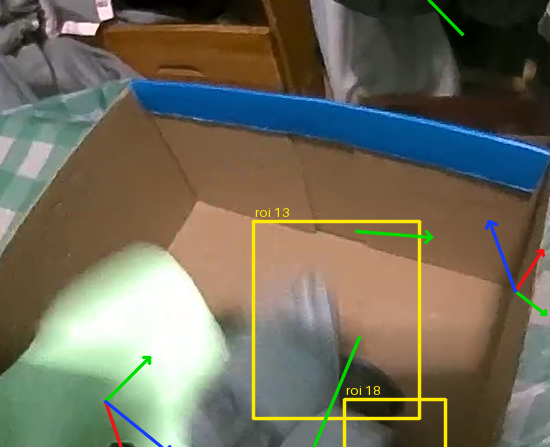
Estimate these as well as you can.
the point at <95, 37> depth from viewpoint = 88.7 cm
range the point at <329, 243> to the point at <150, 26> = 67.5 cm
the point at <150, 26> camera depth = 84.6 cm
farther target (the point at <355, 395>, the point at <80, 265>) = The point at <80, 265>
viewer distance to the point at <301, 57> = 79.0 cm
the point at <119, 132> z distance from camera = 28.8 cm
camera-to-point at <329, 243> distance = 32.5 cm
